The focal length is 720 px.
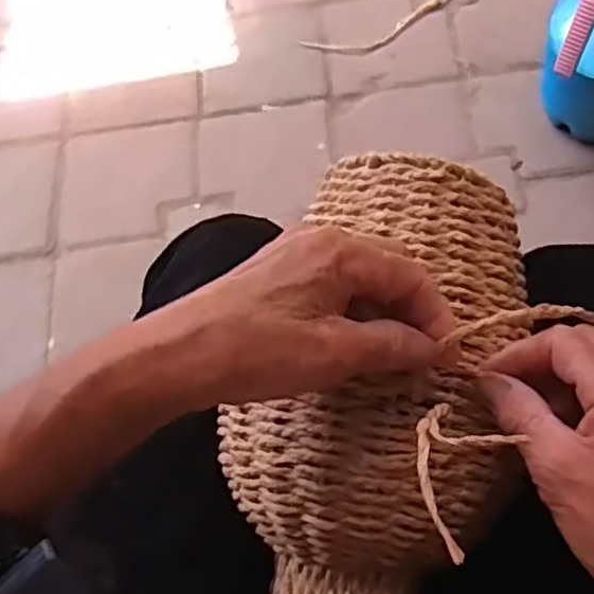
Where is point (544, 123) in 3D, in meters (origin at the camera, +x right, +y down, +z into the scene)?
(0.367, -0.257, 1.030)

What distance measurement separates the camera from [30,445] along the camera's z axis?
266 millimetres

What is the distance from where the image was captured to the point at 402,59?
1142mm

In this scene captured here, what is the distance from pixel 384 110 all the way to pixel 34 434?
92.6 cm

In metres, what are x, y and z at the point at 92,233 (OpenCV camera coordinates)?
(-0.276, -0.086, 1.084)

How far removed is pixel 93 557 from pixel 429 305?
162 mm

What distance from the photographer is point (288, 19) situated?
4.069 feet

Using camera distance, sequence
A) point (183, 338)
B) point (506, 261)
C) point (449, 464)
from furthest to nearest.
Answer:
point (506, 261), point (449, 464), point (183, 338)

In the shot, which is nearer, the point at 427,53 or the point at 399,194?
the point at 399,194

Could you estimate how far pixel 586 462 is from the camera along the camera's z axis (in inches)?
10.84

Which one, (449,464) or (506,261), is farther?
(506,261)

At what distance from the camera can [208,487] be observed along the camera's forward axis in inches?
15.73

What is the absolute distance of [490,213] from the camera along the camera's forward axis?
15.28 inches

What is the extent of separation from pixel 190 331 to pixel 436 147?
83.9cm

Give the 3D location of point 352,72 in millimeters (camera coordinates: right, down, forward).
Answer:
(93, -350, 1154)

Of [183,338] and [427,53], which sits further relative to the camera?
[427,53]

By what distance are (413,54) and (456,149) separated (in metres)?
0.21

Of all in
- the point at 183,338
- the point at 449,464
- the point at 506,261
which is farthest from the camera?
the point at 506,261

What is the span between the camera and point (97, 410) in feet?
0.88

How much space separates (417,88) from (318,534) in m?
0.90

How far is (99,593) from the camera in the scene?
27.0 centimetres

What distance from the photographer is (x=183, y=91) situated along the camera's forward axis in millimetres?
1192

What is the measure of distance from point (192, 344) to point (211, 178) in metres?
0.86
